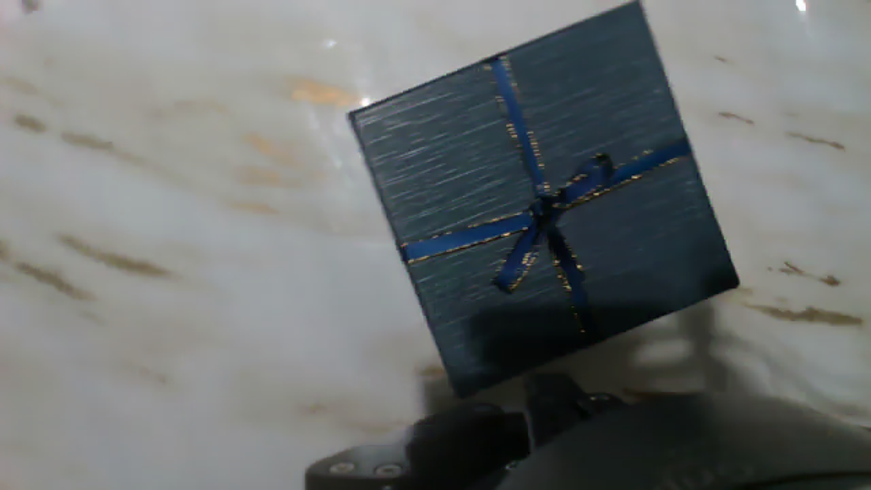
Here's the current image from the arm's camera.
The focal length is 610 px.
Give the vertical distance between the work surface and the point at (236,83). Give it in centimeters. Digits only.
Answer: 0.0
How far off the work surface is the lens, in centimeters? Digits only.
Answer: 34.1
